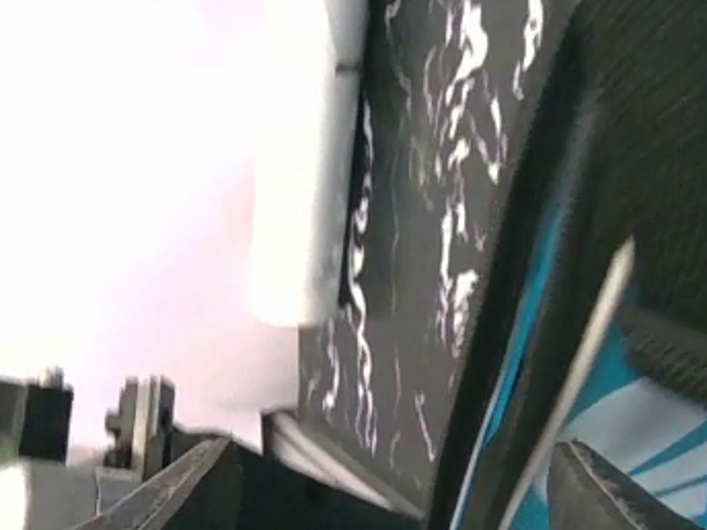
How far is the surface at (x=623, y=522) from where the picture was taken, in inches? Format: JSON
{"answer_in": 4.0}

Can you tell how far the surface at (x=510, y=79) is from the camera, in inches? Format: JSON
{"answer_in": 18.8}

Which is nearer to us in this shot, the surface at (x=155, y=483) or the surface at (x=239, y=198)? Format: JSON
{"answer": "surface at (x=155, y=483)"}

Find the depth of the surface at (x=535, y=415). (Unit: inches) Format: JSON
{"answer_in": 6.7}

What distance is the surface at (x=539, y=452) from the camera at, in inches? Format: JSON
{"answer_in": 7.2}

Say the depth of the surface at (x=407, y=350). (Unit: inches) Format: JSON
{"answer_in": 23.6}

